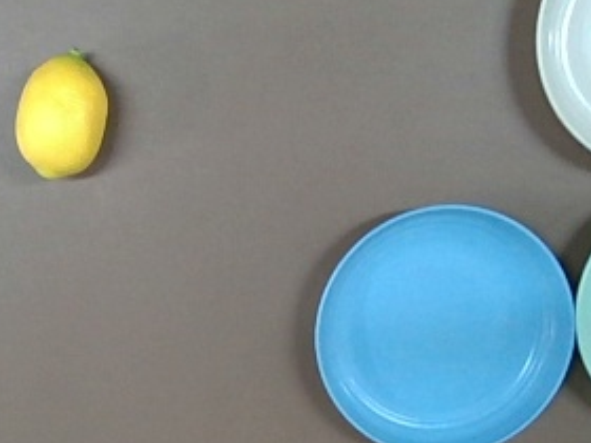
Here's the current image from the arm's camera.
Input: What is the direct line distance between the lemon near (64, 100) and the blue plate near (444, 321)? A rough figure will do. Tell me briefly.
Output: About 13 inches.
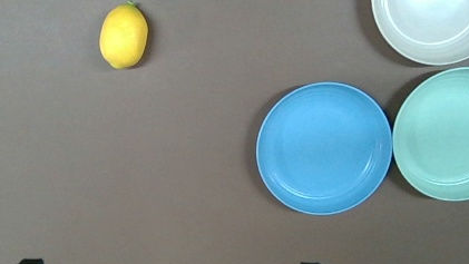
Input: What is the direct line distance between the blue plate near (323, 149) and the lemon near (123, 37)? A rough figure will do. Tell me briefly.
Output: About 13 inches.
